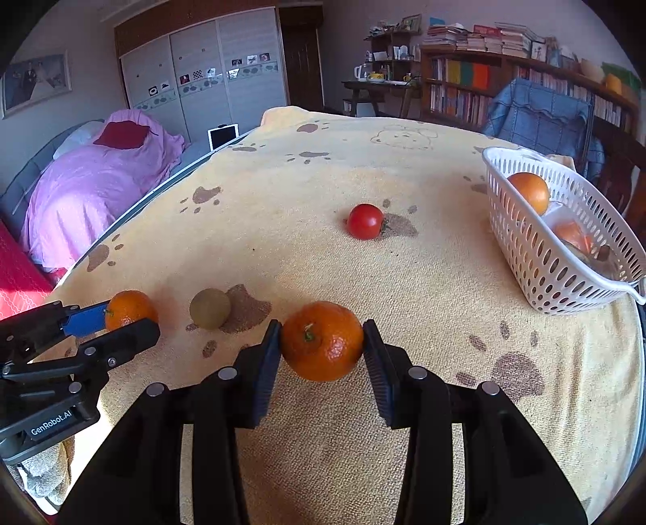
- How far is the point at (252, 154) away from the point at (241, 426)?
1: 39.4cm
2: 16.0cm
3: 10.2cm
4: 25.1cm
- 1
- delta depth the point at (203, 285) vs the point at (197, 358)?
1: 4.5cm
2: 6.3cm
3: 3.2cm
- 1
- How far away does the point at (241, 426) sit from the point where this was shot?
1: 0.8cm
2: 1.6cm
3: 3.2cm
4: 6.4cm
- 4
